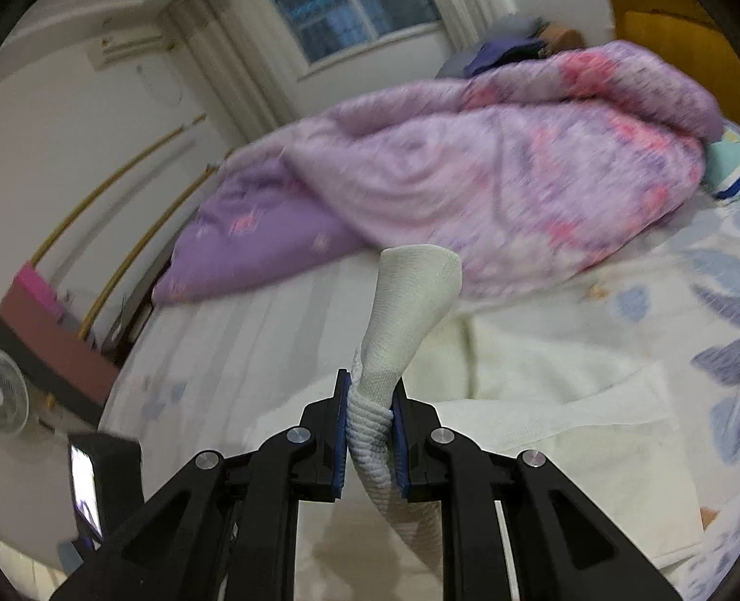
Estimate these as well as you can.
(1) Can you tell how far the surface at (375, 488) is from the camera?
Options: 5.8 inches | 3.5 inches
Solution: 3.5 inches
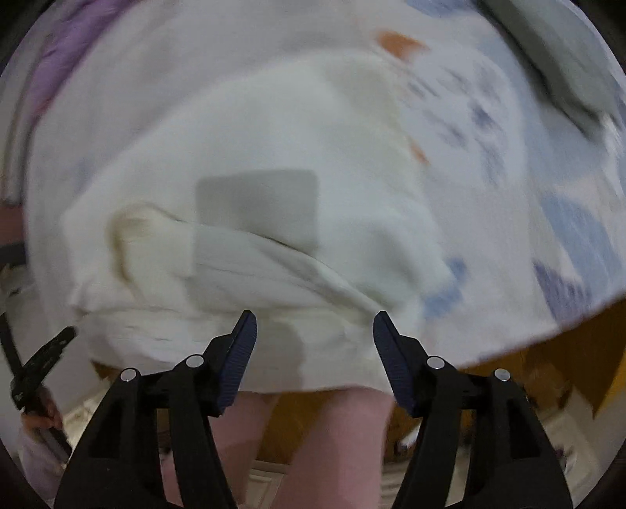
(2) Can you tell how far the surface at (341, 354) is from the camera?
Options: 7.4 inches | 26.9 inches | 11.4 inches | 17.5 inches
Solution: 7.4 inches
